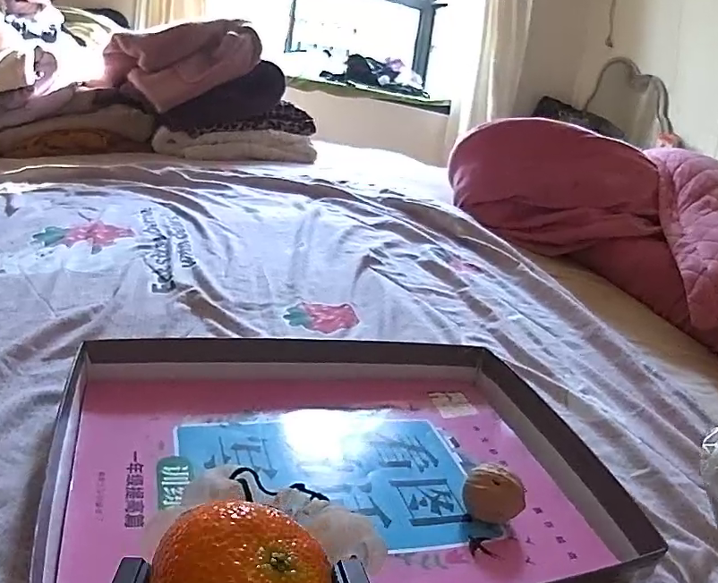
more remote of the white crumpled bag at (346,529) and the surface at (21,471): The surface at (21,471)
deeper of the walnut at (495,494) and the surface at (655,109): The surface at (655,109)
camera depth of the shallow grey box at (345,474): 0.29m
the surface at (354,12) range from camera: 3.39m
